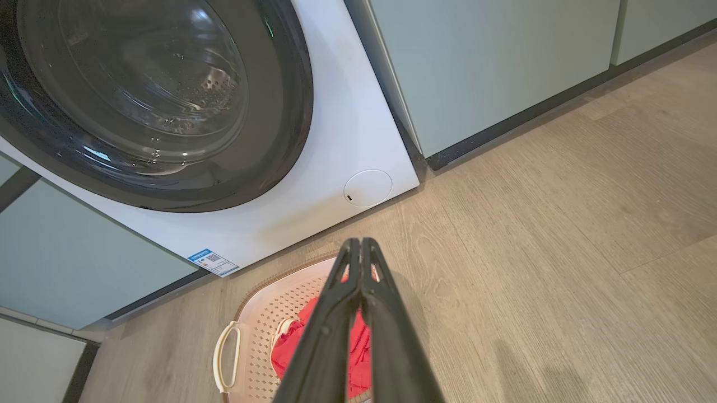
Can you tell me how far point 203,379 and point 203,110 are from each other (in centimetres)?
60.4

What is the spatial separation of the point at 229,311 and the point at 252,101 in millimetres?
567

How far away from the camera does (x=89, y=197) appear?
20.63 inches

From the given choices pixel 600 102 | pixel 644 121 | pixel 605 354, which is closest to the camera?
pixel 605 354

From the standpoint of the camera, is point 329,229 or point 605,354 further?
point 329,229

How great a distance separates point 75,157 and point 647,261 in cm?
93.5

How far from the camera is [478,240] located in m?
0.544

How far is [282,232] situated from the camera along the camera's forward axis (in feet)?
2.258

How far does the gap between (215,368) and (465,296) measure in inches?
16.89

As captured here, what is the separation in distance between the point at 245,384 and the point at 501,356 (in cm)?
40.9

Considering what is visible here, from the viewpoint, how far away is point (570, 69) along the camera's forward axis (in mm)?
544

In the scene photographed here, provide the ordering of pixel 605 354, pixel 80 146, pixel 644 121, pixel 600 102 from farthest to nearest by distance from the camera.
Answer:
pixel 600 102, pixel 644 121, pixel 80 146, pixel 605 354

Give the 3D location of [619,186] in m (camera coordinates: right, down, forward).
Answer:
(0.482, -0.024, 0.485)

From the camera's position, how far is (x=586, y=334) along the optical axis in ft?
1.244

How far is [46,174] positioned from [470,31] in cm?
78.9

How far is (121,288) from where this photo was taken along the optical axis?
0.753 m

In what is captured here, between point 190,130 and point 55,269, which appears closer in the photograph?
point 190,130

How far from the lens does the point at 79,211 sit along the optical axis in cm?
55.2

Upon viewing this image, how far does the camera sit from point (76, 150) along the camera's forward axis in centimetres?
45.0

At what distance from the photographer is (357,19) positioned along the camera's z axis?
42.0 centimetres

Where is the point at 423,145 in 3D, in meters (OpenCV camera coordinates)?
(0.147, -0.117, 0.601)

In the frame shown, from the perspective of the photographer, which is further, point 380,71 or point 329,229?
point 329,229

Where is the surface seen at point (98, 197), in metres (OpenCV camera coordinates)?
(-0.503, -0.004, 0.527)
